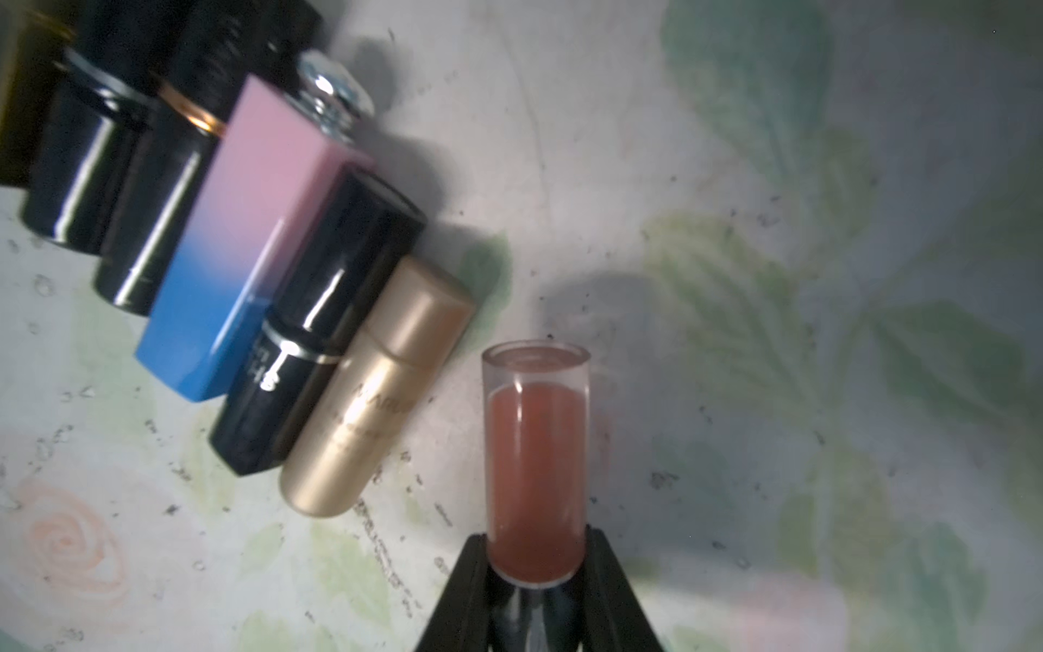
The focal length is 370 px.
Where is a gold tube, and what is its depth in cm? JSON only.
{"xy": [414, 324], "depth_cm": 7.9}
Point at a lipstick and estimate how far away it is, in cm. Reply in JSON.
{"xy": [371, 227], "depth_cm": 7.6}
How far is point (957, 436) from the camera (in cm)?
8.6
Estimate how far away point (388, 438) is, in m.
0.089
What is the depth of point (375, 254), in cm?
7.7
